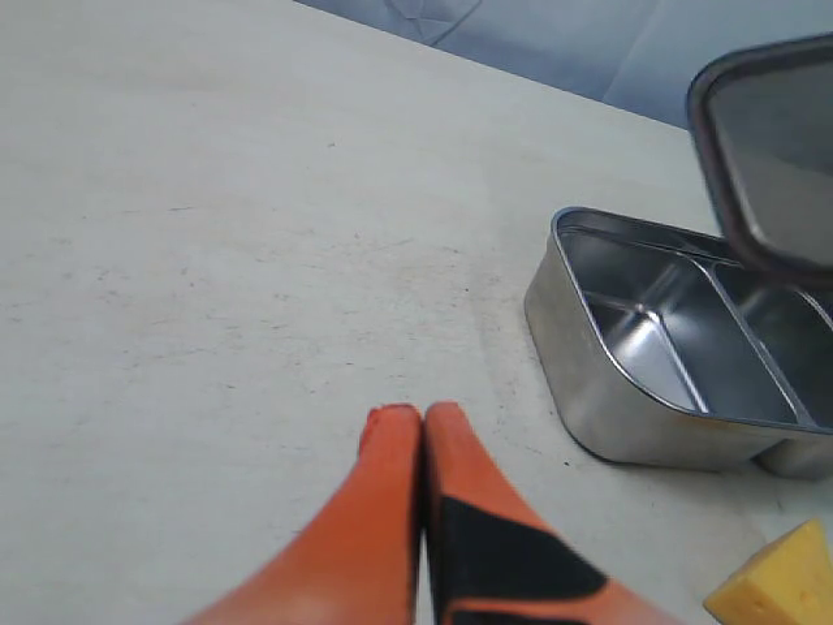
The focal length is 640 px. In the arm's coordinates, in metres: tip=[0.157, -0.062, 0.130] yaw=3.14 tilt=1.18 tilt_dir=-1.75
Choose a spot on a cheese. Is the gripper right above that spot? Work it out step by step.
Cheese: at (777, 583)
Spot straight below the gripper: below the picture
Gap right in the picture ≈ 0.207 m
Gap up in the picture ≈ 0.041 m
Picture right, in the arm's axes = (cos(yaw), sin(yaw)) = (cos(3.14), sin(3.14)) = (-1.000, 0.002)
Picture up, in the arm's axes = (-sin(yaw), cos(yaw)) = (-0.002, -1.000)
Move = gap right × picture right + gap up × picture up = 0.207 × (-1.000, 0.002) + 0.041 × (-0.002, -1.000) = (-0.207, -0.041) m
Target = tip + move = (0.157, -0.062) + (-0.207, -0.041) = (-0.050, -0.103) m
Distance to move = √((-0.207)² + (-0.041)²) = 0.211 m
Lined up (within 0.02 m)? 0.211 ≥ 0.02, so no
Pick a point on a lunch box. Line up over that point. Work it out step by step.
Lunch box: at (612, 404)
Spot straight below the gripper: below the picture
Gap right in the picture ≈ 0.136 m
Gap up in the picture ≈ 0.107 m
Picture right, in the arm's axes = (cos(yaw), sin(yaw)) = (cos(3.14), sin(3.14)) = (-1.000, 0.002)
Picture up, in the arm's axes = (-sin(yaw), cos(yaw)) = (-0.002, -1.000)
Move = gap right × picture right + gap up × picture up = 0.136 × (-1.000, 0.002) + 0.107 × (-0.002, -1.000) = (-0.136, -0.107) m
Target = tip + move = (0.157, -0.062) + (-0.136, -0.107) = (0.021, -0.169) m
Distance to move = √((-0.136)² + (-0.107)²) = 0.173 m
Already lined up (within 0.02 m)? 0.173 ≥ 0.02, so no
